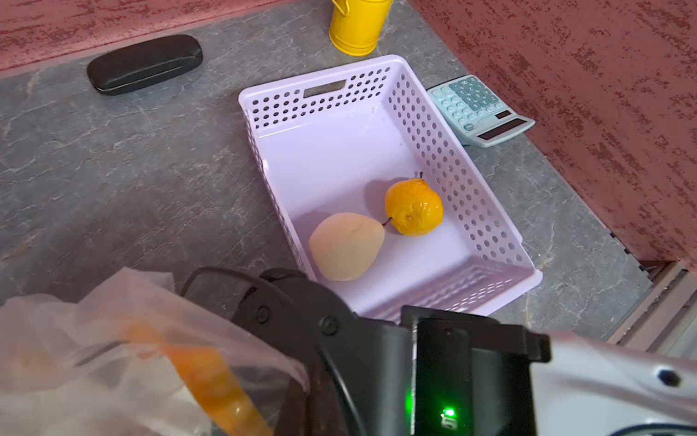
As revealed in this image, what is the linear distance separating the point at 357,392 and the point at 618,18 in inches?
24.64

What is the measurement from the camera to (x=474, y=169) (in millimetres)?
423

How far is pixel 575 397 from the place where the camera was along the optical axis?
139 millimetres

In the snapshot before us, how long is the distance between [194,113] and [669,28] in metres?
0.655

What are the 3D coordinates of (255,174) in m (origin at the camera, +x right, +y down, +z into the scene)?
(-0.135, -0.058, 0.425)

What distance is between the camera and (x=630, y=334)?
0.491m

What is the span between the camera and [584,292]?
0.498 metres

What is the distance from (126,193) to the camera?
0.366 m

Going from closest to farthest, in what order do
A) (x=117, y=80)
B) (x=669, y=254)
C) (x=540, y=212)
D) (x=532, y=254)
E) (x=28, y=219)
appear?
(x=28, y=219)
(x=117, y=80)
(x=532, y=254)
(x=540, y=212)
(x=669, y=254)

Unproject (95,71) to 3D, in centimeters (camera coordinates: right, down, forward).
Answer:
(-35.5, -19.3, 38.5)

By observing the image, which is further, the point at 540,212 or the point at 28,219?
the point at 540,212

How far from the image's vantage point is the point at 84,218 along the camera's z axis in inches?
13.47

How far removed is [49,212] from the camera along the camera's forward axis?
334 mm

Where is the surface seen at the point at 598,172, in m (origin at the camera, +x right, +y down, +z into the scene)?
(0.426, -0.076, 0.593)

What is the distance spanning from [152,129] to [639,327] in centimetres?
73.9

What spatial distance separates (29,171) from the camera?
1.119ft

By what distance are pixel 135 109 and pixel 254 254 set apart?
27.0 centimetres

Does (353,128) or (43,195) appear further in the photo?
(353,128)

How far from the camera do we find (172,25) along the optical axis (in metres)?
0.489

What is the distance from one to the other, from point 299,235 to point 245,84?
0.827 ft

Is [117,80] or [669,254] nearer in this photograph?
[117,80]

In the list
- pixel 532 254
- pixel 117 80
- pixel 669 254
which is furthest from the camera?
pixel 669 254

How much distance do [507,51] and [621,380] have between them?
628 mm
